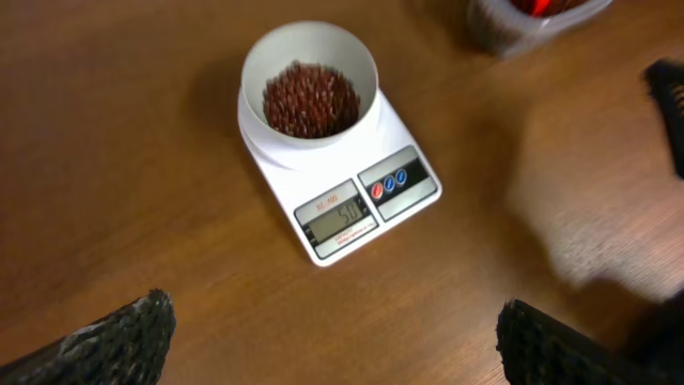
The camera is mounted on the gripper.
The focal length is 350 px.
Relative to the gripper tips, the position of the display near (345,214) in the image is higher.
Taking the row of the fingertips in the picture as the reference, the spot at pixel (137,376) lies below it.
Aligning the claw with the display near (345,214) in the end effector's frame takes 3 millimeters right and 98 millimeters down.
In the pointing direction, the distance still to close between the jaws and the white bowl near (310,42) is 293 millimeters.
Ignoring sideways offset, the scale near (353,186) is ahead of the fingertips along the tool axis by 244 millimeters.
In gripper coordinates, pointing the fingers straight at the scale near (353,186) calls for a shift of 10 millimeters right and 75 millimeters down.
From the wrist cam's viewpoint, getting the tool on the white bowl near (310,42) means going up.
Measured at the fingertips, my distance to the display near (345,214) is 248 millimeters.
